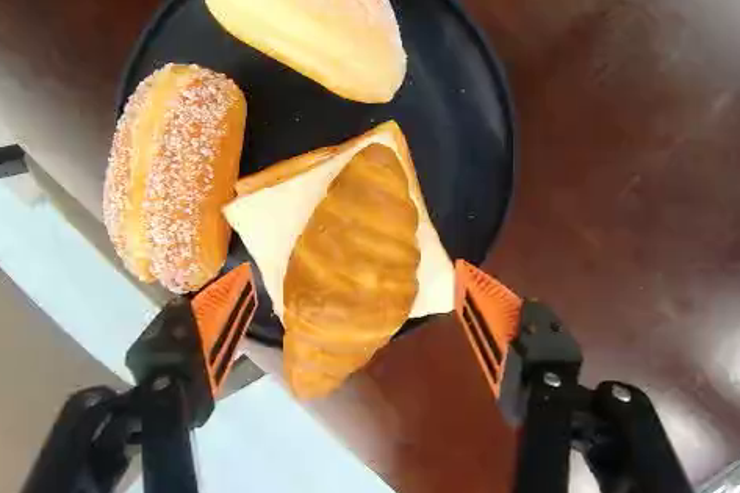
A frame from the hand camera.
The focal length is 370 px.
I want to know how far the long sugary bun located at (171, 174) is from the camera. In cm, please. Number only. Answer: 19.5
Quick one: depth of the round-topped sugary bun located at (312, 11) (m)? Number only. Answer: 0.175
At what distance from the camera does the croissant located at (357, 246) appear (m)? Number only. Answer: 0.172
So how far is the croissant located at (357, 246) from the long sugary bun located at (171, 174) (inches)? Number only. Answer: 4.2
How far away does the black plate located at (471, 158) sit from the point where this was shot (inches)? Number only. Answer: 9.0
